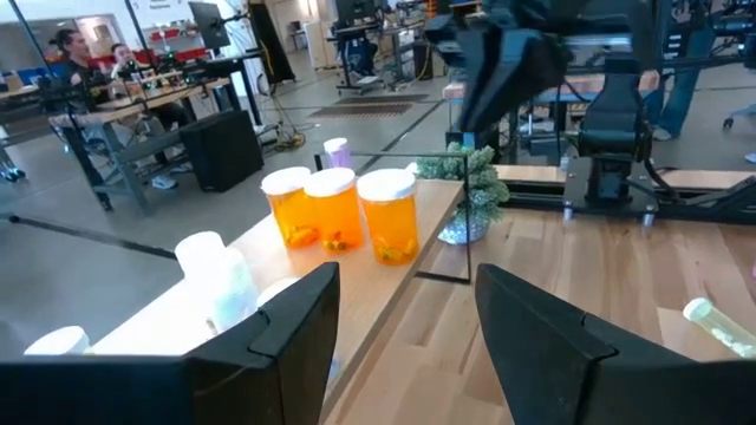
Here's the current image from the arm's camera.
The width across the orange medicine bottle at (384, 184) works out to 39 millimetres.
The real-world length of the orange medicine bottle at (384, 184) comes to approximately 79 millimetres.
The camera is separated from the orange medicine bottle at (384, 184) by 299 millimetres.
